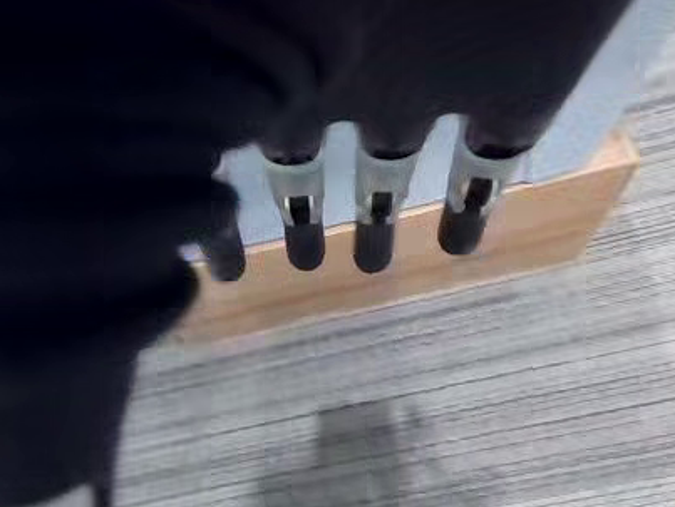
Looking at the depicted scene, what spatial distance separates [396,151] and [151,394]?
0.582 metres

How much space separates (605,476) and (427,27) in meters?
0.582

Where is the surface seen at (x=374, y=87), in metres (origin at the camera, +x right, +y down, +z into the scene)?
(0.007, -0.033, 0.110)

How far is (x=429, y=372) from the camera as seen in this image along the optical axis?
0.608 metres

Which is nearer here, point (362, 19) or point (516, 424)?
point (362, 19)

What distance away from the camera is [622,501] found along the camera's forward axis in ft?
1.741

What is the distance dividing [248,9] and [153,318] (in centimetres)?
3.9

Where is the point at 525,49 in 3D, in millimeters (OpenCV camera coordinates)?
(33, -36, 102)

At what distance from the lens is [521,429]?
1.871 ft

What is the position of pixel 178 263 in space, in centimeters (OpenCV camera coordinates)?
(-2.1, 0.1, 6.9)

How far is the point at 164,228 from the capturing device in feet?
0.208

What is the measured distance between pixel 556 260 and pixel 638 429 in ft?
0.669

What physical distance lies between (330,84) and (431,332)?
557 mm

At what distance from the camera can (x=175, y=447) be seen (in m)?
0.600

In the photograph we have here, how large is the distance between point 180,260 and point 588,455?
0.597 m

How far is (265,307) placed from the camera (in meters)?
0.620

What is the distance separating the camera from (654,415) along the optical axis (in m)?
0.564

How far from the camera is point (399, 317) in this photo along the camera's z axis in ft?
2.127

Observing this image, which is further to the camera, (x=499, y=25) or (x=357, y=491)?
(x=357, y=491)

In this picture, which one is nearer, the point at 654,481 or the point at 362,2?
the point at 362,2

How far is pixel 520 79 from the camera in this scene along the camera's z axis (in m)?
0.111
